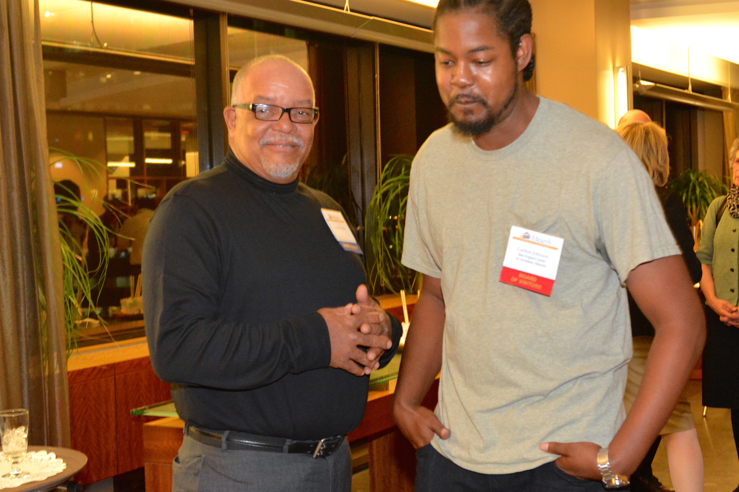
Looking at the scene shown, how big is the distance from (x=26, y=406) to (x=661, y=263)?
2253 mm

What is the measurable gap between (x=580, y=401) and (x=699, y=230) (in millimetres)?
6041

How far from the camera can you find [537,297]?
140cm

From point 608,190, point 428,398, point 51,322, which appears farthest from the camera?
point 428,398

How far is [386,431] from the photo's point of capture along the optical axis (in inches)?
135

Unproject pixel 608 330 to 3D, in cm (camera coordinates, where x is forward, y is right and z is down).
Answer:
(138, 41, 15)

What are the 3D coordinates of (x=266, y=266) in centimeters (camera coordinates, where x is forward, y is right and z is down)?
(175, -23, 4)

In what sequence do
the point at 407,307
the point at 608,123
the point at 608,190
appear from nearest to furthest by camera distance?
the point at 608,190 → the point at 407,307 → the point at 608,123

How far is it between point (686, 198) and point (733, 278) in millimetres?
3781

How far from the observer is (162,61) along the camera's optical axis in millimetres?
4103

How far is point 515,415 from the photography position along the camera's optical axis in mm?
1394

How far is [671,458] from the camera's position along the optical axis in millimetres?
3006

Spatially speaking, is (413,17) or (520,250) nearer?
(520,250)

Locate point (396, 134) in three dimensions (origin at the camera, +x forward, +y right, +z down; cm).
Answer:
(567, 19, -79)

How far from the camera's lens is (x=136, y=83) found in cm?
393

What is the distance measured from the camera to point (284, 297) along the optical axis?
5.78 feet

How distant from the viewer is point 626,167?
1350mm

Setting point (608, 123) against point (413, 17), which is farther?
point (608, 123)

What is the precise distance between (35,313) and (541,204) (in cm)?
205

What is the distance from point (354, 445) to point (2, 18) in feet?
10.1

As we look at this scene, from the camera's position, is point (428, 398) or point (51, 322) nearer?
point (51, 322)

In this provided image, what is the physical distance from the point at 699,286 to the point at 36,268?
349cm

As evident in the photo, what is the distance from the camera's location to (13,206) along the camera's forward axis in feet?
8.94
